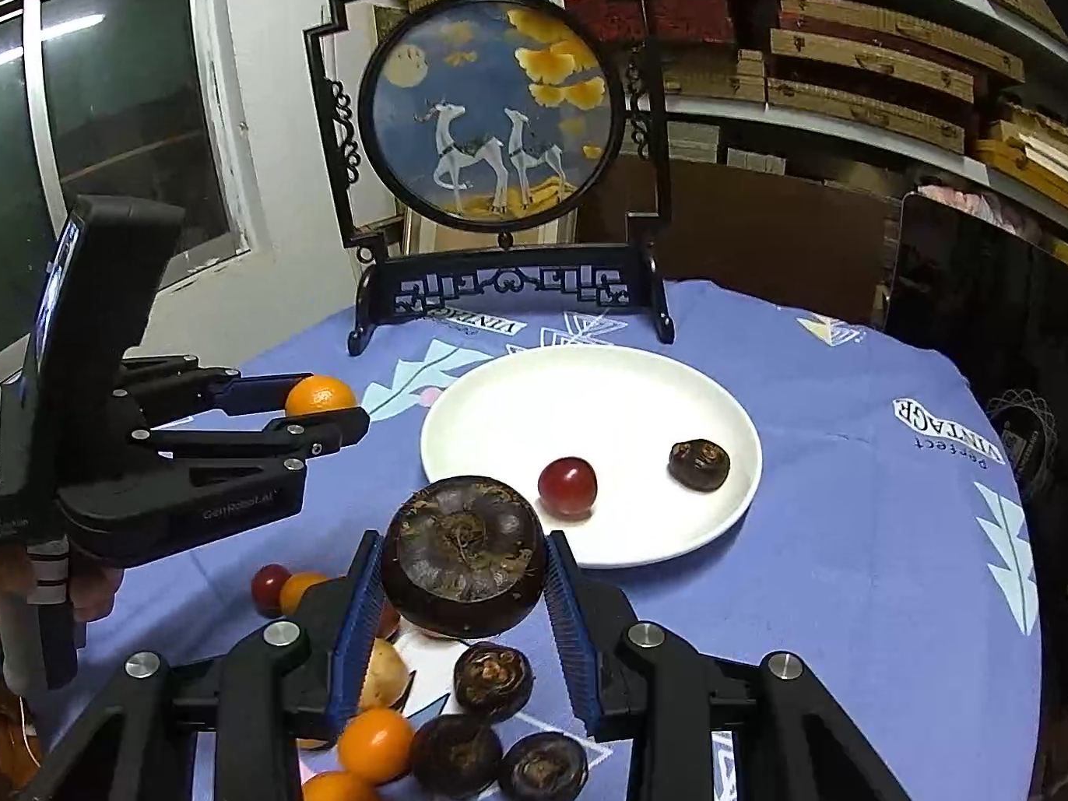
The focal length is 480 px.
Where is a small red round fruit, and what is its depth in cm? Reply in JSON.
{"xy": [569, 481], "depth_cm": 29.3}
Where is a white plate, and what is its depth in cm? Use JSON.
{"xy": [616, 407], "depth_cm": 40.4}
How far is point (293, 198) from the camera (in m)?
1.309
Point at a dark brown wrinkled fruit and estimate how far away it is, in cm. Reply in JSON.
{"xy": [698, 463], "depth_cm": 30.6}
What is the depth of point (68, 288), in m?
0.085
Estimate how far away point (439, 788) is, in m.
0.168
